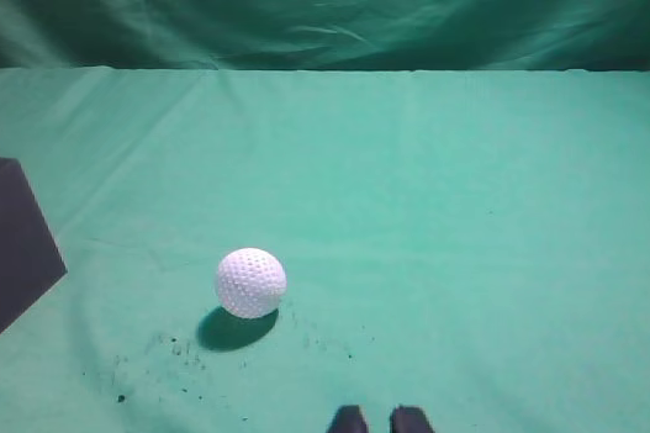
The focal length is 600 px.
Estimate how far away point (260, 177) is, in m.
0.483
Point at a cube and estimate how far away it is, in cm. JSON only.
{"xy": [17, 253], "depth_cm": 35.1}
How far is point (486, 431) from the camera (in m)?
0.277
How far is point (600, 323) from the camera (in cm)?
33.0
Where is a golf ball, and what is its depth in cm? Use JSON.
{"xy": [250, 281], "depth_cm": 32.4}
